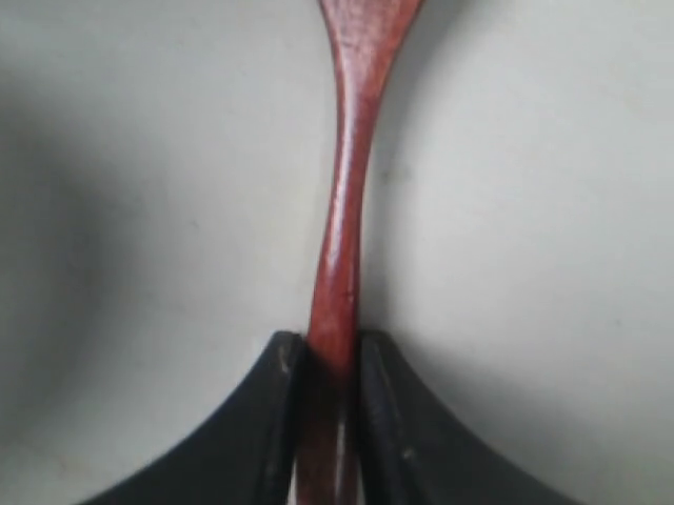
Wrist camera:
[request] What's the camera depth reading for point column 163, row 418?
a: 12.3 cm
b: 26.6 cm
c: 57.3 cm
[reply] a
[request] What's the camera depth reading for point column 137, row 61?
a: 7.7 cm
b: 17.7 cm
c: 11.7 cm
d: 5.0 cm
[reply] c
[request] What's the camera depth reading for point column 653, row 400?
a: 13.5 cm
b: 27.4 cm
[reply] a
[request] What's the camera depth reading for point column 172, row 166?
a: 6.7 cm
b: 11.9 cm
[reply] b
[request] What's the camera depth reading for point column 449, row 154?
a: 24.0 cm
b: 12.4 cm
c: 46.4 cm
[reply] b
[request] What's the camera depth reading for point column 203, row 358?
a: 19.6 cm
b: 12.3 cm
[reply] b
